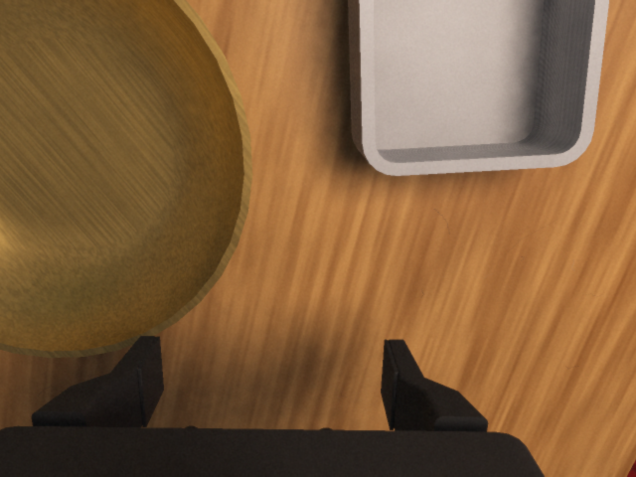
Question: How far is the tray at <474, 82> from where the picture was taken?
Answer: 20.2 centimetres

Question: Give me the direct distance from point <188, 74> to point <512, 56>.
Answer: 12.7 centimetres

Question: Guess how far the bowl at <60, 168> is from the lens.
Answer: 20.6 centimetres

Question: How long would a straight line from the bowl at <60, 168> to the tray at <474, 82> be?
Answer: 17.5 centimetres

